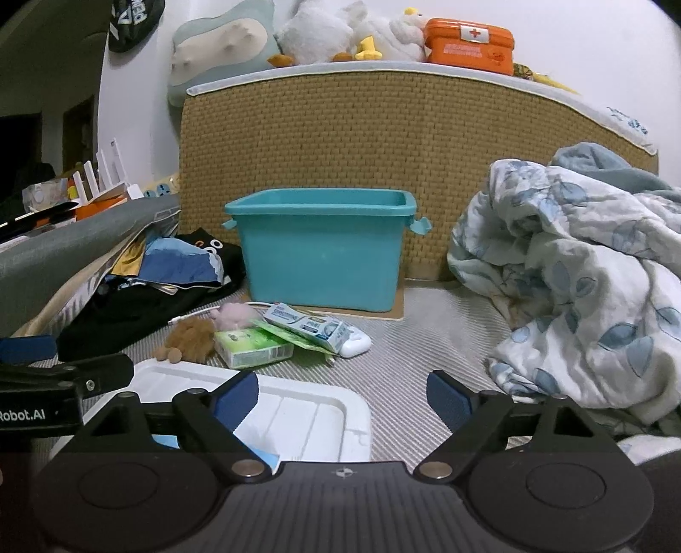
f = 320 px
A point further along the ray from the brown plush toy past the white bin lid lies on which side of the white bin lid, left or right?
right
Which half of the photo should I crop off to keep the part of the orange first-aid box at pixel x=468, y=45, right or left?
left
